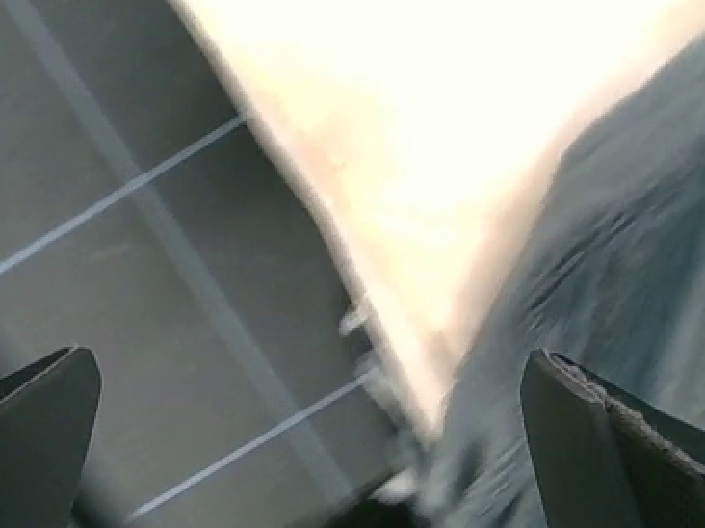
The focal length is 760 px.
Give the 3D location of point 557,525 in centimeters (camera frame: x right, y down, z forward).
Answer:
(3.6, 4.5, 13.1)

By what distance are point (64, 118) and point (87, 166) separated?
0.057 feet

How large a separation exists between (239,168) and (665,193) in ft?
0.49

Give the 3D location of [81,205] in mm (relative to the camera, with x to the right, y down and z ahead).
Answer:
(-92, -20, 253)

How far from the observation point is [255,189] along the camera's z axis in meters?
0.26

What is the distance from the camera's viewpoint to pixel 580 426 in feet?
0.40

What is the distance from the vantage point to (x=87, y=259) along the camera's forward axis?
25.7 cm

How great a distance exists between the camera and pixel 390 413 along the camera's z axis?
0.28 metres

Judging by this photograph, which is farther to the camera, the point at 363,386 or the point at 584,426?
the point at 363,386

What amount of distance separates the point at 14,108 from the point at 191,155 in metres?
0.06

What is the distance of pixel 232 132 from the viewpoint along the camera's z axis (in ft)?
0.84

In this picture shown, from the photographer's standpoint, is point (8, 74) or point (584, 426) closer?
point (584, 426)

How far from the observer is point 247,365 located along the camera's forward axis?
27.1 centimetres

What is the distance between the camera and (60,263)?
25.6 centimetres

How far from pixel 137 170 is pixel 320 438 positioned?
0.384 ft

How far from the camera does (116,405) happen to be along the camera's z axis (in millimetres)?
267

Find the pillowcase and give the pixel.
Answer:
(702, 299)
